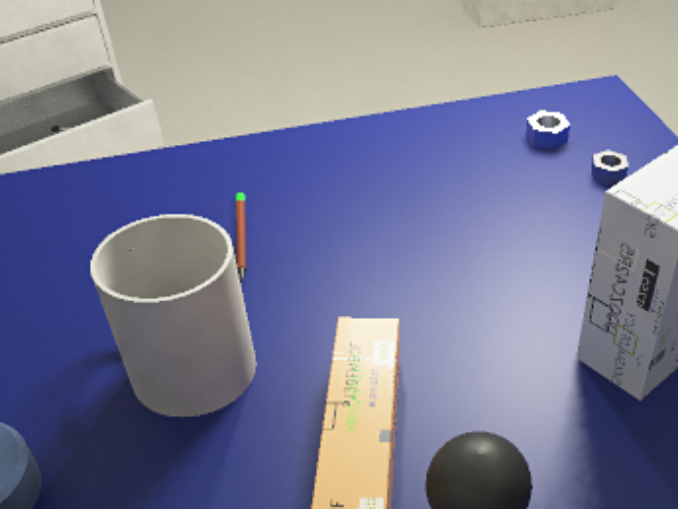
Range to the box at x=356, y=447? 21.1 inches.
Find the depth of the point at x=144, y=289. 25.5 inches.
How far is the mug at x=187, y=331 from me, looking through this camera? 22.6 inches.
From the camera's viewpoint, is the point at x=193, y=378 closer in than the nut at x=610, y=168? Yes or no? Yes.
Tell me the distance between the mug at x=187, y=331 and the point at x=566, y=262. 13.2 inches.
Given the point at x=166, y=358 and the point at x=266, y=315, return the one farther from the camera. The point at x=266, y=315.
Is the point at x=559, y=134 located more distant from the camera compared to the point at x=502, y=295? Yes or no? Yes.
